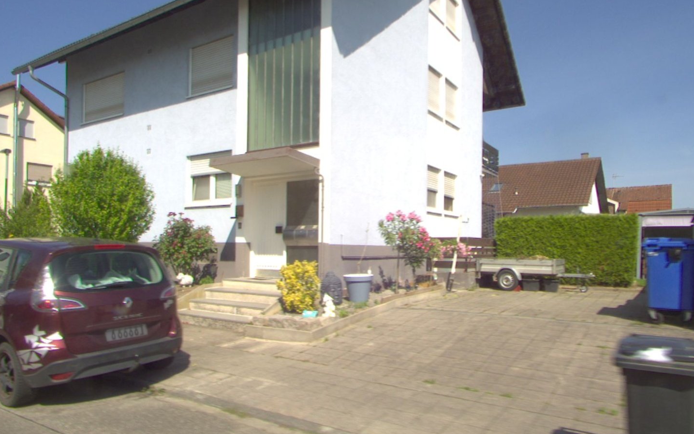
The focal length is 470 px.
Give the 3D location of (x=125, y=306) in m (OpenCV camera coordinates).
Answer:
(-2.31, 0.90, 4.99)

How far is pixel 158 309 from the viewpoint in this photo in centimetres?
535

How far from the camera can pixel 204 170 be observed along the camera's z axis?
41.5 feet

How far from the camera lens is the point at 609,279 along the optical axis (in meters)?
12.5

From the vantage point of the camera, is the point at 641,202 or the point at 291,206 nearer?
the point at 291,206

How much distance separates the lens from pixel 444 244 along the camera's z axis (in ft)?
42.9

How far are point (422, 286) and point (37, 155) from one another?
28.9 m

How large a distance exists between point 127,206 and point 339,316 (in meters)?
4.98

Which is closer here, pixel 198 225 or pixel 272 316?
pixel 272 316

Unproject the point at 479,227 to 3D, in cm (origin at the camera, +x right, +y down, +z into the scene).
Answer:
(477, 38, 1698)

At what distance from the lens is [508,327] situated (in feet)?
24.1

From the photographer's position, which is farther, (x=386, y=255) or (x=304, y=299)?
(x=386, y=255)

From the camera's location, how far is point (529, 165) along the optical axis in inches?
1292

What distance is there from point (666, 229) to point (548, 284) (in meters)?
9.38

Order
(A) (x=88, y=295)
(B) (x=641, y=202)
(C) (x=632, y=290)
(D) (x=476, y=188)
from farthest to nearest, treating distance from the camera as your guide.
(B) (x=641, y=202) → (D) (x=476, y=188) → (C) (x=632, y=290) → (A) (x=88, y=295)

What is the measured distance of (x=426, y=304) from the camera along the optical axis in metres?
9.82

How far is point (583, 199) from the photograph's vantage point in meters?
26.1

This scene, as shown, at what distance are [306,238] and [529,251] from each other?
23.3 ft

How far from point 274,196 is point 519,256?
7.48 m

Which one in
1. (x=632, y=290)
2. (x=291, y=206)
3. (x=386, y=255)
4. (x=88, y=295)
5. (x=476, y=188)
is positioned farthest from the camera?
(x=476, y=188)

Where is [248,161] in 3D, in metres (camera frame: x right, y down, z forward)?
(-1.96, -1.06, 9.64)

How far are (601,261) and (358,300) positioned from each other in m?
7.53

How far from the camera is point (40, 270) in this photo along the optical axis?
4.73m
